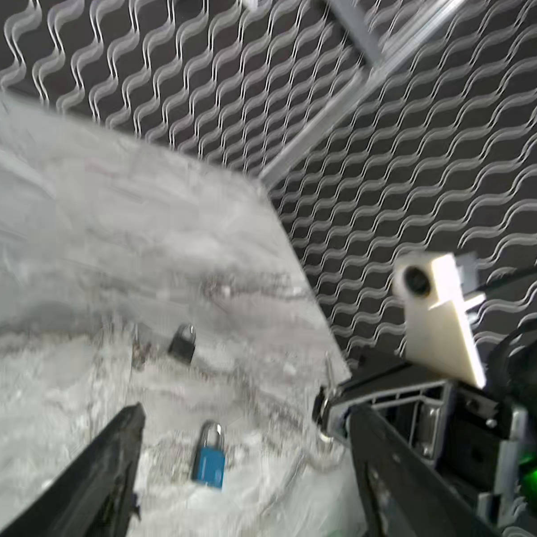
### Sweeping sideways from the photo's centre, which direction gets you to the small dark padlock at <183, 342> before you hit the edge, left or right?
left

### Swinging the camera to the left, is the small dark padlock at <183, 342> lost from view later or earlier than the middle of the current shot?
later

